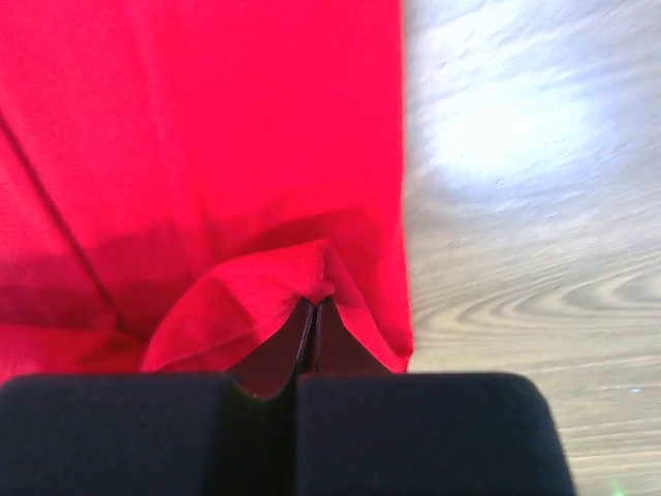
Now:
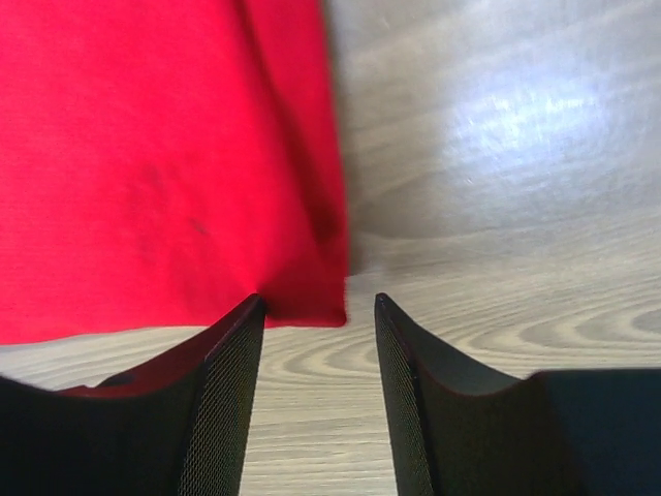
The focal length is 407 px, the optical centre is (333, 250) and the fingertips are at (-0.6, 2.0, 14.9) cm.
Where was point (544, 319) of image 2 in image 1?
[587, 282]
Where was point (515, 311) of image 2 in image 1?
[561, 274]
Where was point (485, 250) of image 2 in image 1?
[537, 214]
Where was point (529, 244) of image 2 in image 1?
[577, 207]
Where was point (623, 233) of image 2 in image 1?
out of view
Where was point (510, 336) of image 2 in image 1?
[555, 299]
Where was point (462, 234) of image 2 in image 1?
[516, 198]
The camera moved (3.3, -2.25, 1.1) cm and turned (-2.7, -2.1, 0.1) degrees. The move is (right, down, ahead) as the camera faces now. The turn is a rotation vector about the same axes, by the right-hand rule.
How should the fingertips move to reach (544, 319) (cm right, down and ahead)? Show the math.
Same point in image 1: (587, 282)
Lens distortion: small
Corrected for the turn = (587, 282) rotated by (2.7, 2.1, -0.1) degrees = (608, 263)
Parallax in x = 608 - 544 = 64 px
Pixels from centre = 608 - 333 = 275 px
Depth = (focal length × move right - pixels from centre × move ahead) / parallax = (407 × 3.3 - 275 × 1.1) / 64 = (1343.1 - 302.5) / 64 = 1040.6 / 64 = 16.3 cm
Right of the camera = (x - centre x) × depth / focal length = (544 - 333) × 16.3 / 407 = 8.5 cm
Down from the camera = (y - centre y) × depth / focal length = (319 - 250) × 16.3 / 407 = 2.8 cm
From the fingertips = (right, down, depth) - fingertips = (8.5, 2.8, 16.3) - (-0.6, 2.0, 14.9) = (9.1, 0.8, 1.4) cm
Between the fingers? no
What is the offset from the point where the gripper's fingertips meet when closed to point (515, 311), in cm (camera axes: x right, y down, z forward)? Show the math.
Same point in image 1: (561, 274)
Lens distortion: small
Corrected for the turn = (561, 274) rotated by (2.7, 2.1, -0.1) degrees = (581, 255)
Parallax in x = 581 - 515 = 66 px
Pixels from centre = 581 - 333 = 248 px
Depth = (focal length × move right - pixels from centre × move ahead) / parallax = (407 × 3.3 - 248 × 1.1) / 66 = (1343.1 - 272.8) / 66 = 1070.3 / 66 = 16.2 cm
Right of the camera = (x - centre x) × depth / focal length = (515 - 333) × 16.2 / 407 = 7.2 cm
Down from the camera = (y - centre y) × depth / focal length = (311 - 250) × 16.2 / 407 = 2.4 cm
From the fingertips = (right, down, depth) - fingertips = (7.2, 2.4, 16.2) - (-0.6, 2.0, 14.9) = (7.8, 0.4, 1.3) cm
Between the fingers? no
